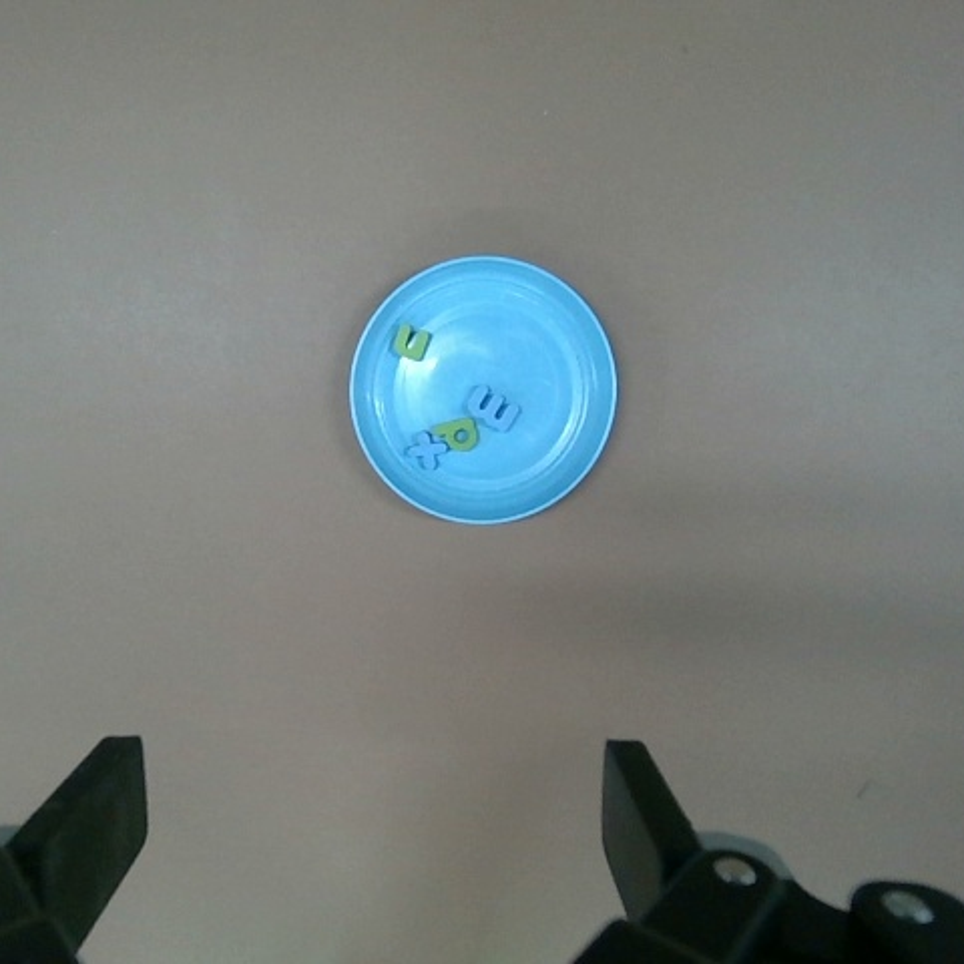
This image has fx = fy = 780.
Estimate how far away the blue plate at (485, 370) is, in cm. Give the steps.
Real size ~ 19.9 cm
Edge pixels: (483, 258), (483, 523)
Apparent size = 523 - 258 = 265 px
Distance from the camera = focal length * real size / apparent size = 780 * 19.9 / 265 = 58.6 cm
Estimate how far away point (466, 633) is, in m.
0.635
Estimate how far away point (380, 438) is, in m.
0.602
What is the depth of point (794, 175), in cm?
58.2
